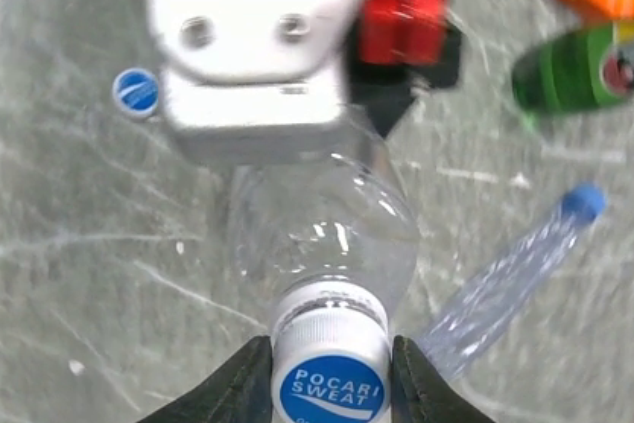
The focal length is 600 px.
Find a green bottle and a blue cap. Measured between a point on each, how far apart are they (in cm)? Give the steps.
Green bottle: pixel (589, 69), depth ≈ 42.8 cm
Blue cap: pixel (586, 201), depth ≈ 51.8 cm
Gap in the image plane ≈ 9.0 cm
Depth gap = 51.8 - 42.8 = 9.0 cm
Distance = √(gap in the image plane² + depth gap²) = √(9.0² + 9.0²) = 12.7 cm
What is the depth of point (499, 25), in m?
0.498
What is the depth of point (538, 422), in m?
0.570
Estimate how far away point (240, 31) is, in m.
0.126
